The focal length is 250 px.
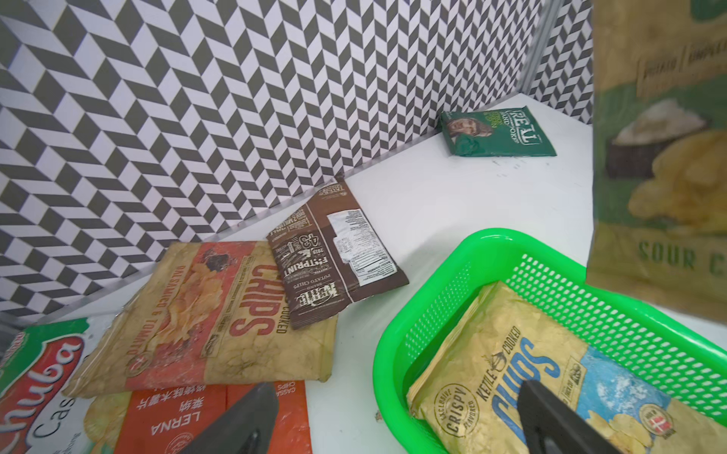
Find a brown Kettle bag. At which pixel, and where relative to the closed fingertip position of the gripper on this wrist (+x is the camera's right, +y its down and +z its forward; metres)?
(334,255), offset (-0.072, -0.028, 0.286)

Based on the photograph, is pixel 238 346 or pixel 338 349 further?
pixel 338 349

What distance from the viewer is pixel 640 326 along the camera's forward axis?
267 mm

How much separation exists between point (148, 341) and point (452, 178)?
540 millimetres

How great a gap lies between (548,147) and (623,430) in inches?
20.26

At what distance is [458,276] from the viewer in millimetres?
317

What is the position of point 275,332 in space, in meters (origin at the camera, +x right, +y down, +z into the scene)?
(-0.131, 0.105, 0.309)

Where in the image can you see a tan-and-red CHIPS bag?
(216, 314)

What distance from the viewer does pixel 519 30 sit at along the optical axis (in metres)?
0.616

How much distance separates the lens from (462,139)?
55.6cm

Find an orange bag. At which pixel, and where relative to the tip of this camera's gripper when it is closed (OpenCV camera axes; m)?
(197,416), offset (-0.202, 0.128, 0.180)

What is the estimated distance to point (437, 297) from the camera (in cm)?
29.3

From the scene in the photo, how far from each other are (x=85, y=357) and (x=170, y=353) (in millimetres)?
117

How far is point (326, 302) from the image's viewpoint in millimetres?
338

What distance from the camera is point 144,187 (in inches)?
14.07

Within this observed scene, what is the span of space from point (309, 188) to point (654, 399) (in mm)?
570

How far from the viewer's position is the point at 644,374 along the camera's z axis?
28.4 centimetres

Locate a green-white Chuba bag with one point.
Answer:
(39, 373)

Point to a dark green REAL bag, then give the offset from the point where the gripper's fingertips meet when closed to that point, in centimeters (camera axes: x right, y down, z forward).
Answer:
(495, 131), offset (26.1, -28.7, 49.8)

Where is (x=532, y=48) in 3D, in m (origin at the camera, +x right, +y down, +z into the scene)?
(0.403, -0.486, 0.689)

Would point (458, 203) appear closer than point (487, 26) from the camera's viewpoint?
Yes

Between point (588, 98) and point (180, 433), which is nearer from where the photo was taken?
point (180, 433)
